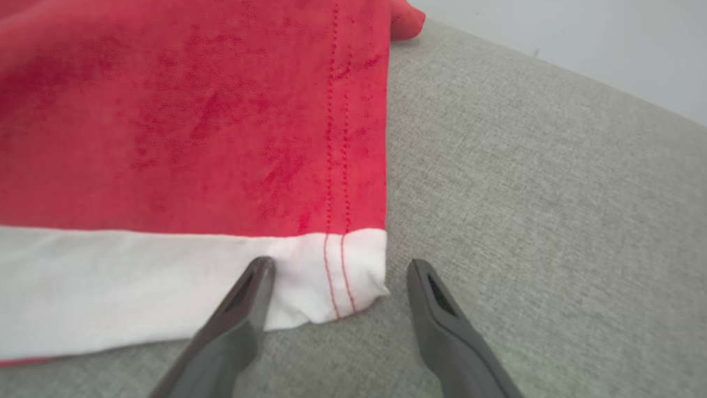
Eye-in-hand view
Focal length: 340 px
**What is the depth separation between the spot at (557, 223) and the spot at (631, 134), the farther of the two? A rough figure will do. Spell it out.**
four centimetres

**Quick one: depth of the spot at (633, 294)? A rough figure will do. Spell it out.**
eleven centimetres

**Could you estimate how far the spot at (692, 252) is from the camera? A rough figure will do. Spell it out.**
twelve centimetres

